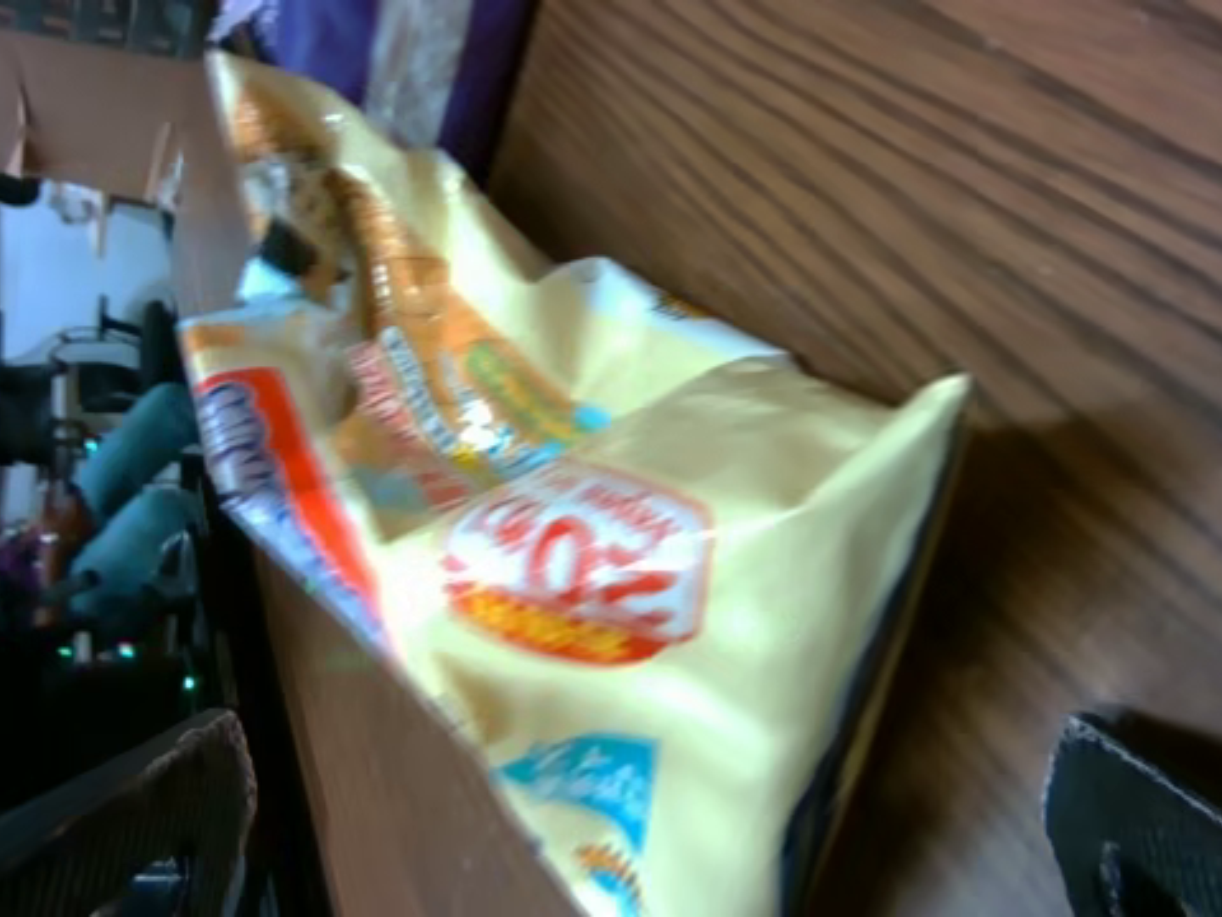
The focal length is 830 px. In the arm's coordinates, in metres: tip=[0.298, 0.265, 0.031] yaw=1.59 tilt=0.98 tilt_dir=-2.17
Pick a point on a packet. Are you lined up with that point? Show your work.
Packet: pixel (591, 510)
Going straight down, the gripper lands at: (722, 740)
Offset right in the picture ~ -0.011 m
Offset up in the picture ~ 0.028 m
Picture right, in the arm's axes = (cos(yaw), sin(yaw)) = (cos(1.59), sin(1.59)) = (-0.019, 1.000)
Picture up, in the arm's axes = (-sin(yaw), cos(yaw)) = (-1.000, -0.019)
Move = offset right * picture right + offset up * picture up = -0.011 * (-0.019, 1.000) + 0.028 * (-1.000, -0.019) = (-0.028, -0.012) m
Goal = tip + move = (0.298, 0.265) + (-0.028, -0.012) = (0.270, 0.253) m
Distance to move = sqrt((-0.028)**2 + (-0.012)**2) = 0.030 m
Lined up (within 0.02 m)? 0.030 >= 0.02, so no
